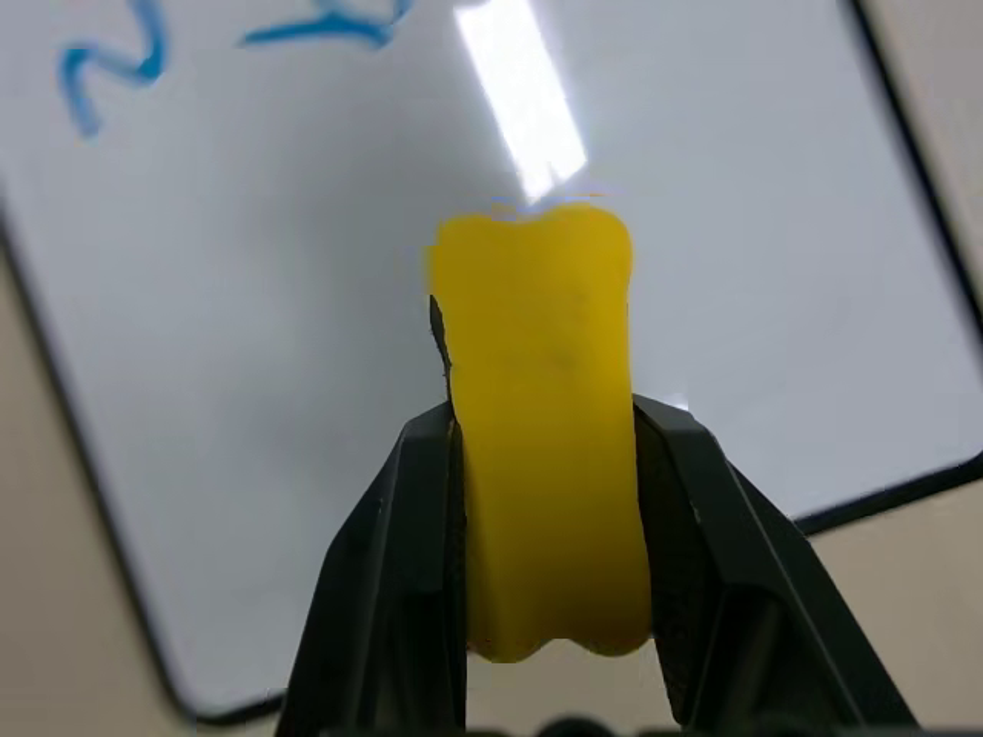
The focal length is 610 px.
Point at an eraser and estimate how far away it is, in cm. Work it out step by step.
Position in the image: (536, 490)
Opposite edges: (526, 221), (556, 637)
Apparent size = sqrt((556 - 526)^2 + (637 - 221)^2) = 417 px
Actual size ≈ 5.7 cm
Depth = focal length * actual size / apparent size = 610 * 5.7 / 417 = 8.3 cm
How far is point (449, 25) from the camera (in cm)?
13.8
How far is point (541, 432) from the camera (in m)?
0.081
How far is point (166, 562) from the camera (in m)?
0.150
